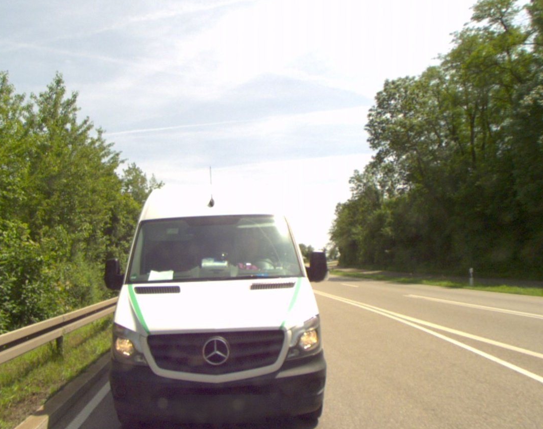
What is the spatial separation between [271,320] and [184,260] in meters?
2.15

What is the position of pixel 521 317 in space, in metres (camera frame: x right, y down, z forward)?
(7.13, 3.09, 14.18)

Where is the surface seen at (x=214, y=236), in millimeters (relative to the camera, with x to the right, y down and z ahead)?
(-653, 252, 4981)

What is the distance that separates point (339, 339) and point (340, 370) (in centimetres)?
313

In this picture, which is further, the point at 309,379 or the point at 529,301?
the point at 529,301

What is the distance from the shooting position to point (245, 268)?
217 inches

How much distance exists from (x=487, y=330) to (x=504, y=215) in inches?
1042

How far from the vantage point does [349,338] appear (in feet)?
34.2

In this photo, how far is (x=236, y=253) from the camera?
5891mm

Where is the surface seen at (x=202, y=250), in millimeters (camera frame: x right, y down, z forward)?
(-889, 455, 5608)

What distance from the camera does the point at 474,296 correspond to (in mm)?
22516

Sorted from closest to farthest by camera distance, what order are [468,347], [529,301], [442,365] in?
[442,365], [468,347], [529,301]

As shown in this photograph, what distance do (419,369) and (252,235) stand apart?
4.16m

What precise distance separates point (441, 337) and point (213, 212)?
7.37 m

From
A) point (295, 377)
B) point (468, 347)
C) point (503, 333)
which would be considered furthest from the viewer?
point (503, 333)

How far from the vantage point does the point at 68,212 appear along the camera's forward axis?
48.6ft

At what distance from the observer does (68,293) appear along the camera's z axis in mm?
12663

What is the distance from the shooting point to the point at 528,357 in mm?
8515

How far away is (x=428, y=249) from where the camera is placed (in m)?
50.8

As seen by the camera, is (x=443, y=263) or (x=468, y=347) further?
(x=443, y=263)

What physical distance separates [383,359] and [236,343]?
5.49 meters

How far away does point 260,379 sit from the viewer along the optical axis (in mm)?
3541

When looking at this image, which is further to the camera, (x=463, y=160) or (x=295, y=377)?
(x=463, y=160)
